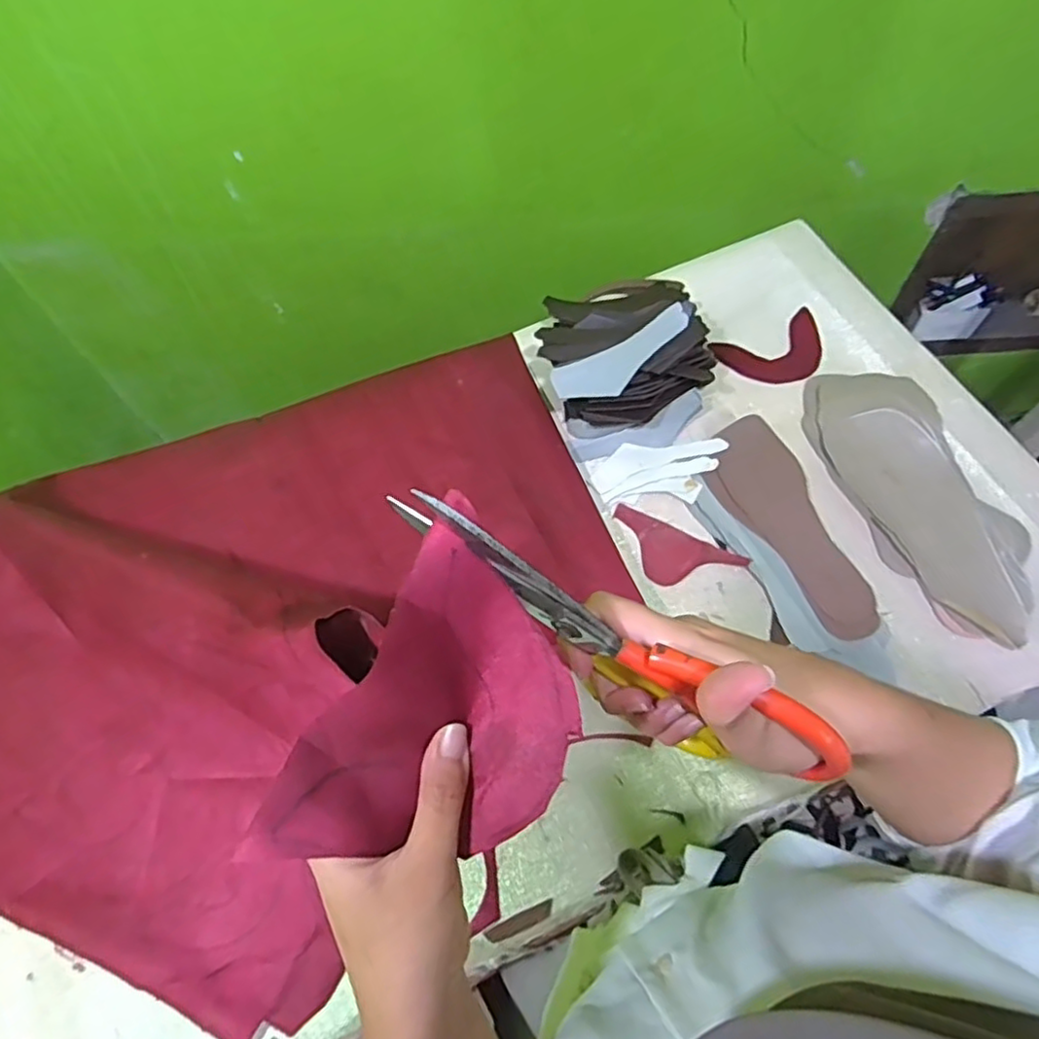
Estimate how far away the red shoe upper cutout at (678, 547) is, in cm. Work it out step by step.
Edge pixels: (615, 508), (747, 567)
Physical size ≈ 15.0 cm
Apparent size = √((747 − 615)² + (567 − 508)²) = 145 px
Focal length ≈ 670 px
Distance from the camera = focal length × physical size / apparent size = 670 × 15.0 / 145 = 69.3 cm
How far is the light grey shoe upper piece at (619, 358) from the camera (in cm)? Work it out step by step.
Edge pixels: (554, 391), (689, 320)
Physical size ≈ 16.0 cm
Apparent size = √((689 − 554)² + (391 − 320)²) = 153 px
Distance from the camera = focal length × physical size / apparent size = 670 × 16.0 / 153 = 70.1 cm
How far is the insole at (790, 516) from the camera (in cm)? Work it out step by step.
Edge pixels: (717, 435), (879, 627)
Physical size ≈ 26.0 cm
Apparent size = √((879 − 717)² + (627 − 435)²) = 251 px
Distance from the camera = focal length × physical size / apparent size = 670 × 26.0 / 251 = 69.4 cm
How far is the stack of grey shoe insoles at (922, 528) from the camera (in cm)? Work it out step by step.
Edge pixels: (825, 375), (1022, 647)
Physical size ≈ 34.7 cm
Apparent size = √((1022 − 825)² + (647 − 375)²) = 336 px
Distance from the camera = focal length × physical size / apparent size = 670 × 34.7 / 336 = 69.2 cm
